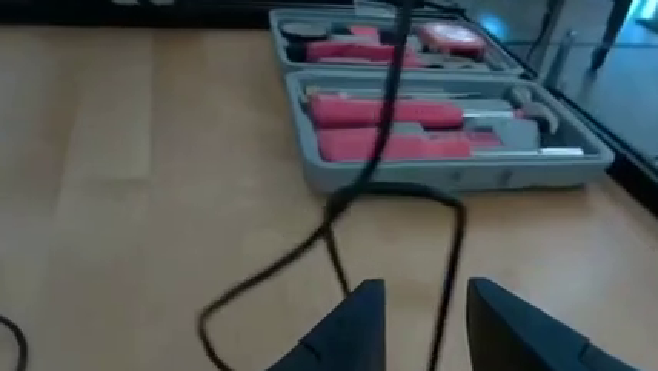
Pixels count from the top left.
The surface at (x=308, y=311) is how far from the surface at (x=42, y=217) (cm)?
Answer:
14.1 cm
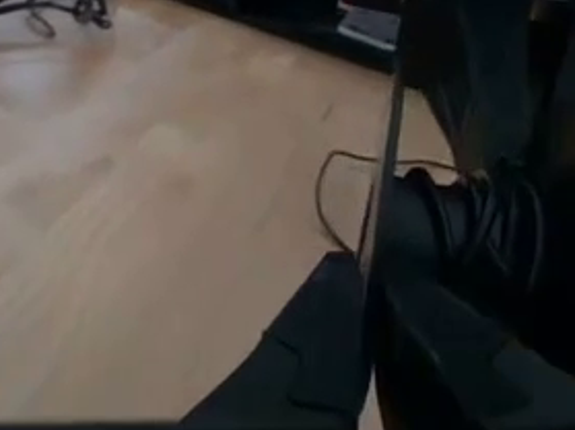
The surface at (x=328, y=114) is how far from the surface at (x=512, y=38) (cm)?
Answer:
31.7 cm
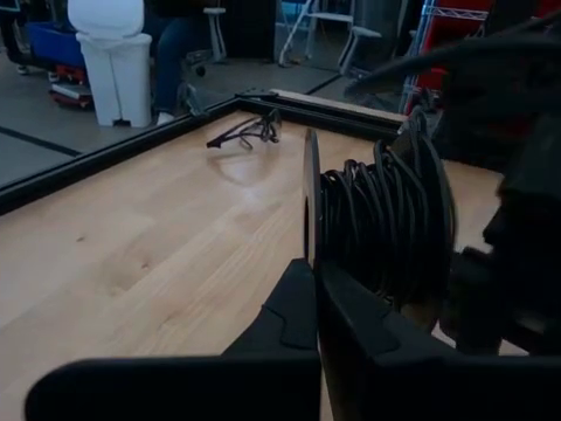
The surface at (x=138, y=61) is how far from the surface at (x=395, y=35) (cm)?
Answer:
187.8 cm
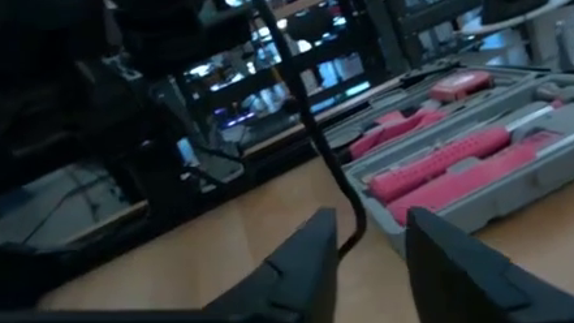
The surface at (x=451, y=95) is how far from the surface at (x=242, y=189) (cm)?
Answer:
24.1 cm
